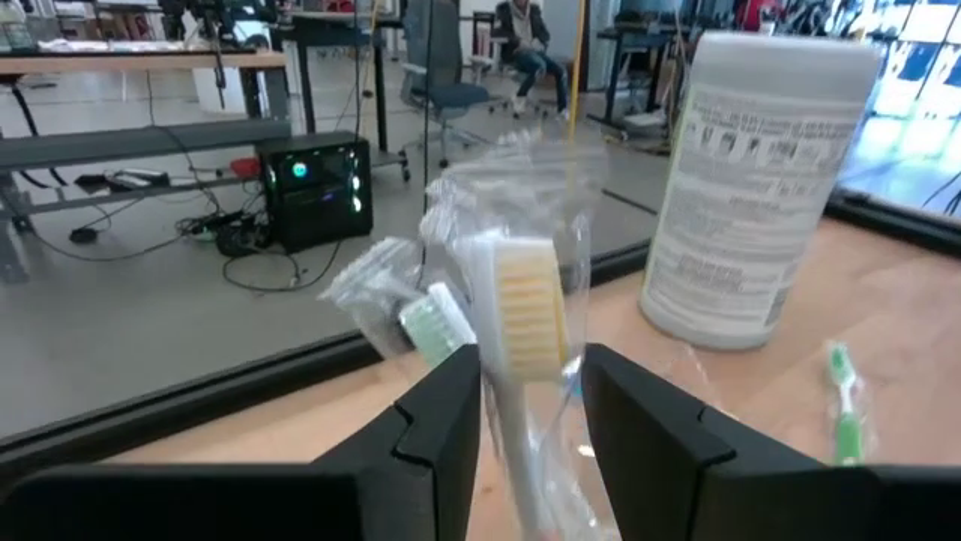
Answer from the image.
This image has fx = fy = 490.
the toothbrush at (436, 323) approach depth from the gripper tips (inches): 1.0
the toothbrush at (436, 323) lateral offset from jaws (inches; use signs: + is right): -0.9
